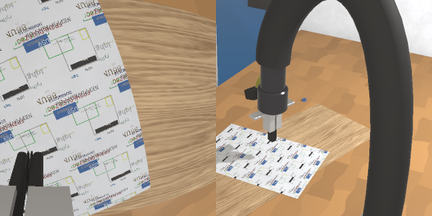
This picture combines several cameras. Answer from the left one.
Prompt: What's the distance to the spot at <212, 214> from the camera position?
Response: 31.8cm

Prompt: What is the distance between the spot at <58, 154> and the spot at <202, 119>, measured point to point?
Response: 17.6cm

Prompt: Check which of the spot at <168, 154> and the spot at <30, 52> is farther from the camera.
Response: the spot at <168, 154>

Prompt: i need the depth for the spot at <202, 119>
Response: 21.2cm

Prompt: Need depth of the spot at <58, 154> from the camera.
Response: 15.6cm

Prompt: Is the spot at <127, 125> nearer to the point the photo was taken from than the spot at <55, 7>? Write 1 for yes and 0 for no.
Response: 0

Prompt: Distance, the spot at <212, 214> to the spot at <55, 7>?
Response: 45.7cm

Prompt: If you measured straight from the spot at <168, 154> to the spot at <127, 125> with a ruler, what would you get?
Response: 7.4cm

